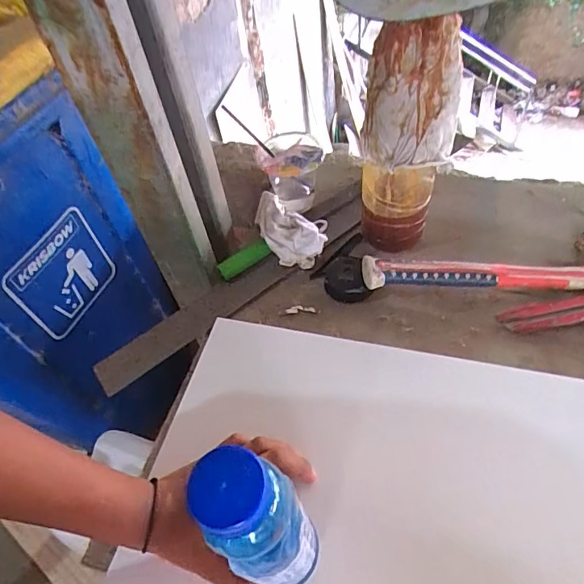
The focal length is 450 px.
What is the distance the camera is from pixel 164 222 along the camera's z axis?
56.6 cm

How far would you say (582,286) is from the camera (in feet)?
1.773

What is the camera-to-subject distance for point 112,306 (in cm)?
103.4

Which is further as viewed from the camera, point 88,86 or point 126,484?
point 88,86

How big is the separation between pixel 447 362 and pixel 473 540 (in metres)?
0.163

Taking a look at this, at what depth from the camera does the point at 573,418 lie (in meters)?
0.421

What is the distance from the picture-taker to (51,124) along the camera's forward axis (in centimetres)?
74.4

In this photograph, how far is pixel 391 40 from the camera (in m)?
0.397

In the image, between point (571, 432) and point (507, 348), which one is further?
point (507, 348)

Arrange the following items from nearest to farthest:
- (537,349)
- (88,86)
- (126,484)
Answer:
1. (126,484)
2. (88,86)
3. (537,349)

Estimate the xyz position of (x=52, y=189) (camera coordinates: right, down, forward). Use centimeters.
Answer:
(-42.1, -17.9, 79.5)

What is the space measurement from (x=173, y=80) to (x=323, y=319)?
0.322m

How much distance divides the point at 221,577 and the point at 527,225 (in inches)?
22.20

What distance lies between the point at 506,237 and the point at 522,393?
0.852 feet

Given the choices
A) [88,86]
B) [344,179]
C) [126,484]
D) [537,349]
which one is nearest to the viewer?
[126,484]

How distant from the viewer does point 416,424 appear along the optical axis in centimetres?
43.8

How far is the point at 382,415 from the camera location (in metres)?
0.445

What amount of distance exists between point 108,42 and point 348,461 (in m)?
0.430

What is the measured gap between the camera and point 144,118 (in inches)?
17.02

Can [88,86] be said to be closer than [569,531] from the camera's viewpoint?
No

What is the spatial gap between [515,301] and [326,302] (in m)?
0.230

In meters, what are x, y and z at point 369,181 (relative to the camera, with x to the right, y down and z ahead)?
(0.093, -0.133, 0.546)

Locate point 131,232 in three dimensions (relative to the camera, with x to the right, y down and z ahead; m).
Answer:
(-0.361, -0.134, 1.024)
